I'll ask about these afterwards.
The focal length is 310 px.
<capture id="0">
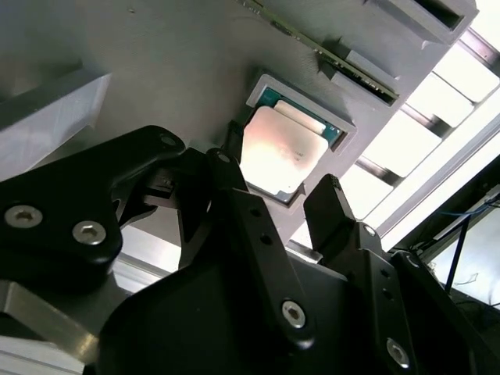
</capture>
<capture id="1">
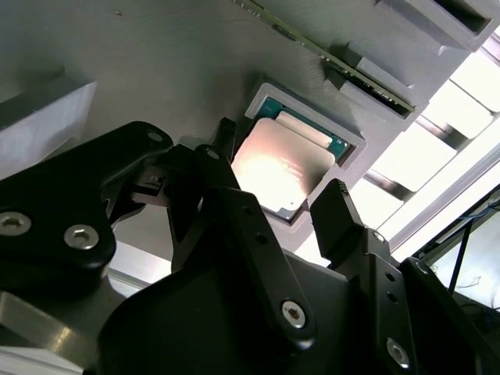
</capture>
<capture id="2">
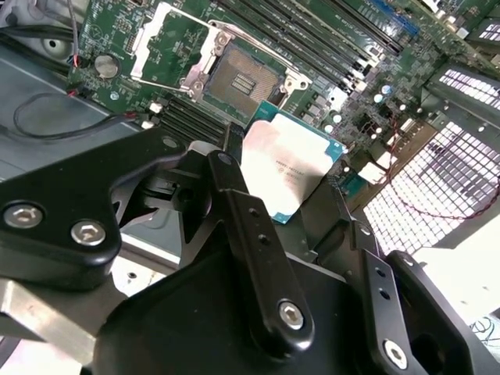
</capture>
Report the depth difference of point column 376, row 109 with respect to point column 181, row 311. Approx. 23.5 centimeters.
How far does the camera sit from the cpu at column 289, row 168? Approx. 14.7 centimeters.
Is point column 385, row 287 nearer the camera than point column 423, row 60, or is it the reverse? Point column 385, row 287.
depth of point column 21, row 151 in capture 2 Approx. 20.2 centimeters.
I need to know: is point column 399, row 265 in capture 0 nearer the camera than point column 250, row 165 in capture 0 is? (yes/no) Yes.
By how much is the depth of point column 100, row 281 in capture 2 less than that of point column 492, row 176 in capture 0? 86.2 centimeters.
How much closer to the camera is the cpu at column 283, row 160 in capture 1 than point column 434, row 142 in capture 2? 12.3 centimeters.
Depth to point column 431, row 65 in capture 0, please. Approx. 15.3 centimeters.
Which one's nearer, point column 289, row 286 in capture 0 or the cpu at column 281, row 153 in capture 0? Point column 289, row 286 in capture 0.
